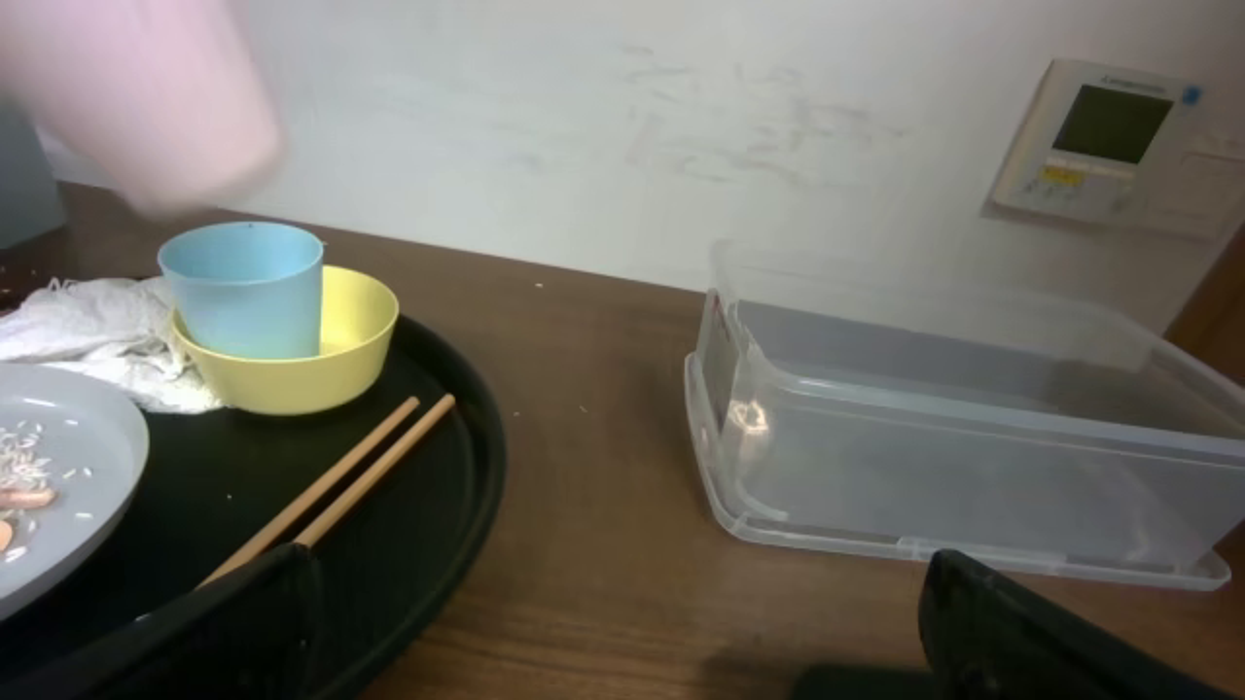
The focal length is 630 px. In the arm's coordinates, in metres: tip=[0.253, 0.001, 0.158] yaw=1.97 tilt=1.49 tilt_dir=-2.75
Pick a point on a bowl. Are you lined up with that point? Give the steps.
Bowl: pixel (275, 387)
Spot straight below the gripper: below the picture
Error right in the picture ≈ -0.165 m
Error up in the picture ≈ 0.217 m
Picture right, in the arm's axes = (cos(yaw), sin(yaw)) = (cos(1.97), sin(1.97)) = (-0.389, 0.921)
Picture up, in the arm's axes = (-sin(yaw), cos(yaw)) = (-0.921, -0.389)
Move = error right × picture right + error up × picture up = -0.165 × (-0.389, 0.921) + 0.217 × (-0.921, -0.389) = (-0.136, -0.236) m
Goal = tip + move = (0.253, 0.001) + (-0.136, -0.236) = (0.117, -0.235) m
Distance to move = √((-0.136)² + (-0.236)²) = 0.272 m
Lined up (within 0.02 m)? 0.272 ≥ 0.02, so no
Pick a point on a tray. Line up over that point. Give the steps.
Tray: pixel (236, 459)
Spot straight below the gripper: below the picture
Error right in the picture ≈ -0.173 m
Error up in the picture ≈ 0.188 m
Picture right, in the arm's axes = (cos(yaw), sin(yaw)) = (cos(1.97), sin(1.97)) = (-0.389, 0.921)
Picture up, in the arm's axes = (-sin(yaw), cos(yaw)) = (-0.921, -0.389)
Move = error right × picture right + error up × picture up = -0.173 × (-0.389, 0.921) + 0.188 × (-0.921, -0.389) = (-0.106, -0.232) m
Goal = tip + move = (0.253, 0.001) + (-0.106, -0.232) = (0.147, -0.231) m
Distance to move = √((-0.106)² + (-0.232)²) = 0.255 m
Already lined up (within 0.02 m)? 0.255 ≥ 0.02, so no
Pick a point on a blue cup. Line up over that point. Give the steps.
Blue cup: pixel (261, 308)
Spot straight below the gripper: below the picture
Error right in the picture ≈ -0.170 m
Error up in the picture ≈ 0.223 m
Picture right, in the arm's axes = (cos(yaw), sin(yaw)) = (cos(1.97), sin(1.97)) = (-0.389, 0.921)
Picture up, in the arm's axes = (-sin(yaw), cos(yaw)) = (-0.921, -0.389)
Move = error right × picture right + error up × picture up = -0.170 × (-0.389, 0.921) + 0.223 × (-0.921, -0.389) = (-0.139, -0.243) m
Goal = tip + move = (0.253, 0.001) + (-0.139, -0.243) = (0.114, -0.242) m
Distance to move = √((-0.139)² + (-0.243)²) = 0.280 m
Already lined up (within 0.02 m)? 0.280 ≥ 0.02, so no
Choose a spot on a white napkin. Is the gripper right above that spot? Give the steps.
White napkin: pixel (88, 327)
Spot straight below the gripper: below the picture
Error right in the picture ≈ -0.273 m
Error up in the picture ≈ 0.236 m
Picture right, in the arm's axes = (cos(yaw), sin(yaw)) = (cos(1.97), sin(1.97)) = (-0.389, 0.921)
Picture up, in the arm's axes = (-sin(yaw), cos(yaw)) = (-0.921, -0.389)
Move = error right × picture right + error up × picture up = -0.273 × (-0.389, 0.921) + 0.236 × (-0.921, -0.389) = (-0.111, -0.343) m
Goal = tip + move = (0.253, 0.001) + (-0.111, -0.343) = (0.142, -0.342) m
Distance to move = √((-0.111)² + (-0.343)²) = 0.361 m
Lined up (within 0.02 m)? 0.361 ≥ 0.02, so no
